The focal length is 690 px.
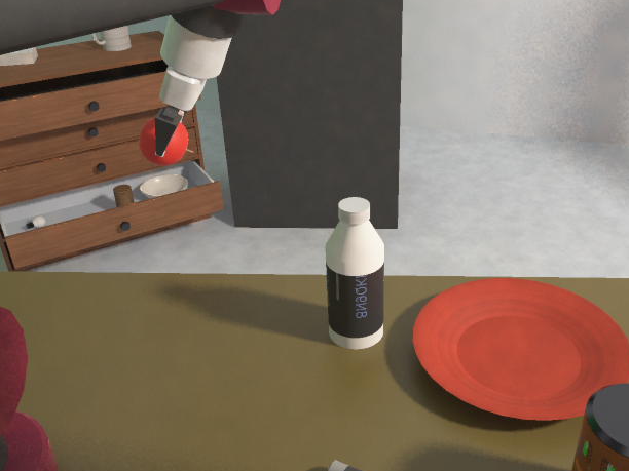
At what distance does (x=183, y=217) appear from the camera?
2.137m

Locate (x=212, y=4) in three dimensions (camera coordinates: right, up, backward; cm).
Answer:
(-10.8, 24.6, -74.1)

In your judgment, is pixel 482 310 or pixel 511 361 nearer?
pixel 511 361

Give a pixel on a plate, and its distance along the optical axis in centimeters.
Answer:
(520, 347), 69.1 centimeters

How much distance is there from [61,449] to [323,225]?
1.724 m

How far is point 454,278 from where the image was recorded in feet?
2.645

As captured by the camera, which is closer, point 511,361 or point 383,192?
point 511,361

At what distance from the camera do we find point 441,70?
2.861 metres

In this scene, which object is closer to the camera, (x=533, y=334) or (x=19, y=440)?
(x=19, y=440)

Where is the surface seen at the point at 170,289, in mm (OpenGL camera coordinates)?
(-167, -63, -815)

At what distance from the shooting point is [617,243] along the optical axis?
84.86 inches

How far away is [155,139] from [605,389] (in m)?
0.600

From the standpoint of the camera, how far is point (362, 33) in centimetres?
196.1

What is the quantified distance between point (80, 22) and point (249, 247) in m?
1.712

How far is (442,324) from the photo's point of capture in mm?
716

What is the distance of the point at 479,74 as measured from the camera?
9.262 feet

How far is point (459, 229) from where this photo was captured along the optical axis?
7.460ft

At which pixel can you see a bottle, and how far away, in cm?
(355,277), 66.1 cm

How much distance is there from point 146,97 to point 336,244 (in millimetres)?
1477
